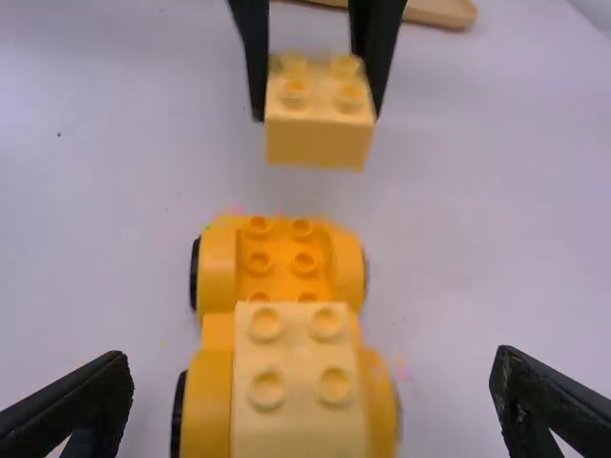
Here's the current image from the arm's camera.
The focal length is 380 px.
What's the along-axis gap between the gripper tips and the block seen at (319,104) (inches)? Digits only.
1.9

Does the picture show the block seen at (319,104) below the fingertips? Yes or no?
No

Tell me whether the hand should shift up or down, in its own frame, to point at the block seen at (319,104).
up

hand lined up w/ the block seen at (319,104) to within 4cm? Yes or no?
No

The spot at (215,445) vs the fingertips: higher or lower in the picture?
Lower

